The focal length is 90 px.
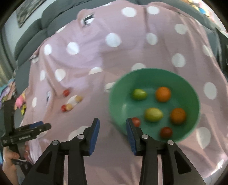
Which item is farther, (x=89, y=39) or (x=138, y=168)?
(x=89, y=39)

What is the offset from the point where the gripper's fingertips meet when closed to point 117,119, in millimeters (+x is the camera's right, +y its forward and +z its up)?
(5, 16, -1)

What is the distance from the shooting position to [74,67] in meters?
0.406

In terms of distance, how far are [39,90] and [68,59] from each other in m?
0.283

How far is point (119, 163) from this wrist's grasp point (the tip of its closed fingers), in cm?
9.6

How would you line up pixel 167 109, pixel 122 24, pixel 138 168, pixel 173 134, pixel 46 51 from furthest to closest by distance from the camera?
pixel 46 51 > pixel 122 24 > pixel 167 109 > pixel 173 134 > pixel 138 168

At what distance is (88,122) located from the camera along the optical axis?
0.767ft

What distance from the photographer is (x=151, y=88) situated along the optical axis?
252 mm

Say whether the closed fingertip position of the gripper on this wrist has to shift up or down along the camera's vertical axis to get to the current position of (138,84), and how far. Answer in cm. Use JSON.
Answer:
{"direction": "up", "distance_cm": 7.6}

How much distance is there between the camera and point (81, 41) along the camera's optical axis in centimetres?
33.2

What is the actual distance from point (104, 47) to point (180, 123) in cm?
40.4

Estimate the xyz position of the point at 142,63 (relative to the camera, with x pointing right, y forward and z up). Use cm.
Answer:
(13.5, 37.8, 16.3)

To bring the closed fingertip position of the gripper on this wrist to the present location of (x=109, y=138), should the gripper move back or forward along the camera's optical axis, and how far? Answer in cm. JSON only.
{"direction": "forward", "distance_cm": 3.6}

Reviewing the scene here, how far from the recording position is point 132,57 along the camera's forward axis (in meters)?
0.384

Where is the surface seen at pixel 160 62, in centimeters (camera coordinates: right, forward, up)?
(21.5, 33.9, 15.8)

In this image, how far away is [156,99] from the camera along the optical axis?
236 mm

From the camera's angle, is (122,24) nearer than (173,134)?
No

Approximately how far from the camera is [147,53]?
364 millimetres

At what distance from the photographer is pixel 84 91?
0.359 metres

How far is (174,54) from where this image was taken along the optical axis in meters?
0.288

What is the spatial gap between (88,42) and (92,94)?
0.811 ft

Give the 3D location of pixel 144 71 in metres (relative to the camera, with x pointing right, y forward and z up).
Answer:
(0.088, 0.233, 0.074)

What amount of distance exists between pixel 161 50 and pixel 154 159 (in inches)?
17.30

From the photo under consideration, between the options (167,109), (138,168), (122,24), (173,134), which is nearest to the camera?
(138,168)

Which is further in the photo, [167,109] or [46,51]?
[46,51]

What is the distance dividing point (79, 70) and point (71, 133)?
0.320 meters

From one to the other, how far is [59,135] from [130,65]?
407mm
